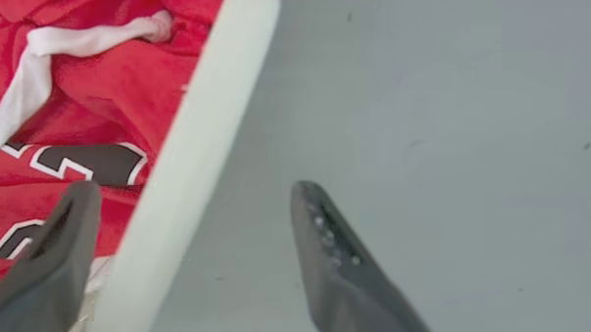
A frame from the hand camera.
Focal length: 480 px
Q: How far off is the point at (44, 85) from whoever took this picture (mm)? Return JSON.
A: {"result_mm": 196}
Q: How far off is the point at (358, 186) from whoever took this picture (mm)? Return JSON.
A: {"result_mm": 259}
Q: How far off is the point at (223, 319) from whoever took this picture (mm)? Return JSON.
A: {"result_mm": 255}
Q: How far off is the point at (92, 111) from whoever took this picture (mm)? Return JSON.
A: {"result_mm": 203}
Q: How far off is the point at (272, 312) from whoever took this picture (mm)? Return JSON.
A: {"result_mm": 255}
